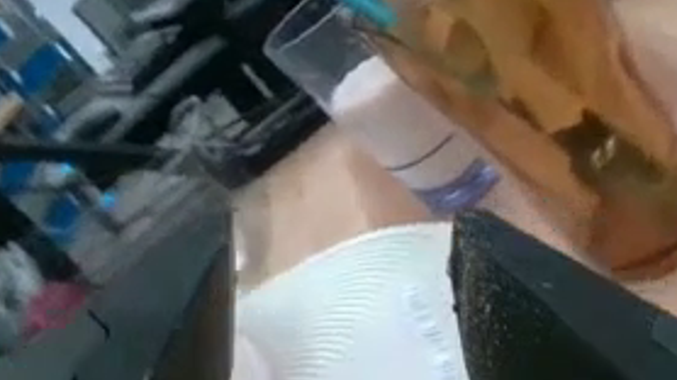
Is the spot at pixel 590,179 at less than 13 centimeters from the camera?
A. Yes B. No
B
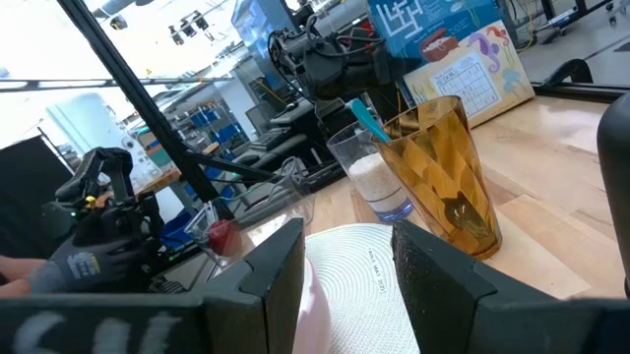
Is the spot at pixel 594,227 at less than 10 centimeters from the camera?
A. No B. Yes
A
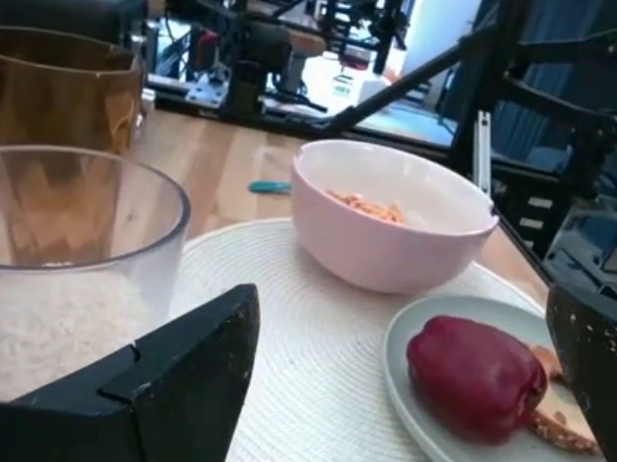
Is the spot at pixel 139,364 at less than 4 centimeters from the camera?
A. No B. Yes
A
